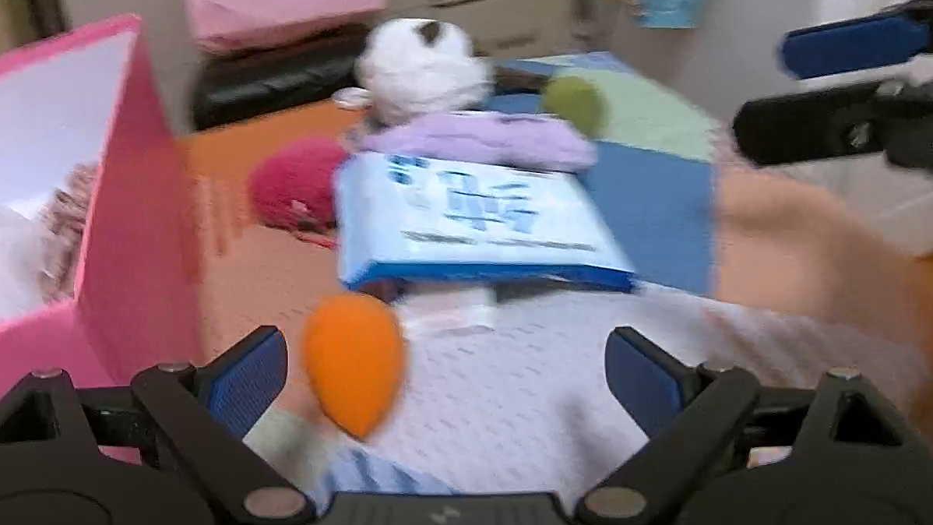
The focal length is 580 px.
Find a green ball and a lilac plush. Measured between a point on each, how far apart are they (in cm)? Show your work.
Green ball: at (575, 99), depth ≈ 34.7 cm
Lilac plush: at (484, 138), depth ≈ 28.8 cm
Offset in the image plane ≈ 6.8 cm
Depth offset = 34.7 − 28.8 = 5.9 cm
Total distance = √(offset in the image plane² + depth offset²) = √(6.8² + 5.9²) = 9.0 cm
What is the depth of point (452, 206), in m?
0.25
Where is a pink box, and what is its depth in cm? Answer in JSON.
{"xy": [4, 131], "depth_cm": 32.0}
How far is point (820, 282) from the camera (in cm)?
24.2
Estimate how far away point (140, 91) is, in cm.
26.6
